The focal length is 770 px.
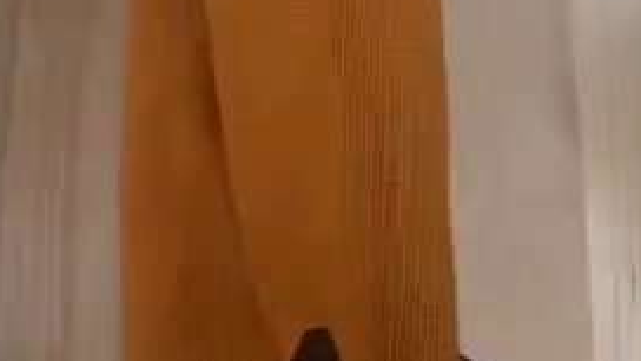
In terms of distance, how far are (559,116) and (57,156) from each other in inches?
4.85

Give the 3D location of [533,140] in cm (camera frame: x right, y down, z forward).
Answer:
(5.2, -1.0, 19.2)

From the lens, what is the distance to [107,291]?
0.460 ft

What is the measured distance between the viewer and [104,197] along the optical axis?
145 mm

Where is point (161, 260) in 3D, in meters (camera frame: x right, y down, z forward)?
(-0.028, 0.014, 0.132)

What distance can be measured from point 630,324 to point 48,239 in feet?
0.452

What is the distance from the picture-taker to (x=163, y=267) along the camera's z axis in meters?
0.132

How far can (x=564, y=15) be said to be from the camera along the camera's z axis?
0.683 ft

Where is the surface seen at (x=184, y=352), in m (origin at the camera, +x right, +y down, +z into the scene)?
(-0.023, 0.029, 0.127)

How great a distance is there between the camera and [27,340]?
0.132 meters

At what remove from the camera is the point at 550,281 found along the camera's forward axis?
0.595 feet

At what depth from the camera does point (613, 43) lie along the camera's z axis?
0.213 metres

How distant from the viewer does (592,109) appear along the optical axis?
0.202 metres

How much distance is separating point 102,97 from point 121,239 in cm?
2.9

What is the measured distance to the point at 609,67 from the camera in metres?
0.209
